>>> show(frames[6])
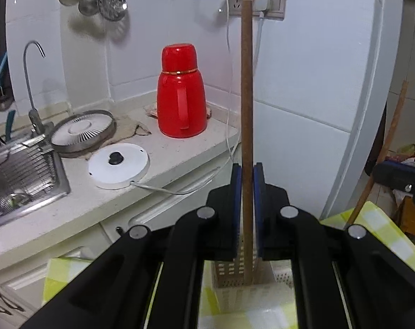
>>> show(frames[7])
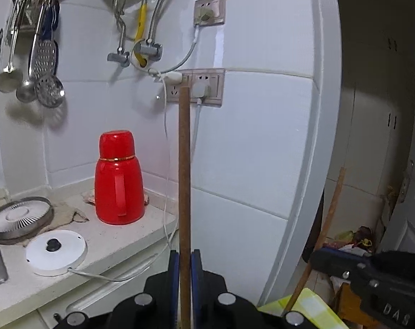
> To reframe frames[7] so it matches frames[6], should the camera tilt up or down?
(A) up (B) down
B
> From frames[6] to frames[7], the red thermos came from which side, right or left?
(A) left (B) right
B
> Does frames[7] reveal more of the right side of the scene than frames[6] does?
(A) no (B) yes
B
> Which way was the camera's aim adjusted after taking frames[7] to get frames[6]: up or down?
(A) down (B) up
A
